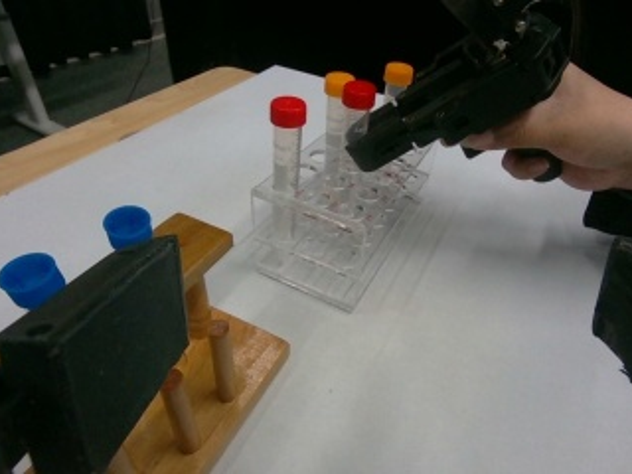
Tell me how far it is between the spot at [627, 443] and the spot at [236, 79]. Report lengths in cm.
Around 61.6 cm, point to point.

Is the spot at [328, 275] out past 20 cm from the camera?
yep

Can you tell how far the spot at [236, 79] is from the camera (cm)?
It's about 64.3 cm away.

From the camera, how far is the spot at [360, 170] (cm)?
The spot at [360, 170] sits about 29.9 cm away.

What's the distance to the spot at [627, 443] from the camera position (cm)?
That's 22.5 cm.

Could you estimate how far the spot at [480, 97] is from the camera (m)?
Approximately 0.231 m.

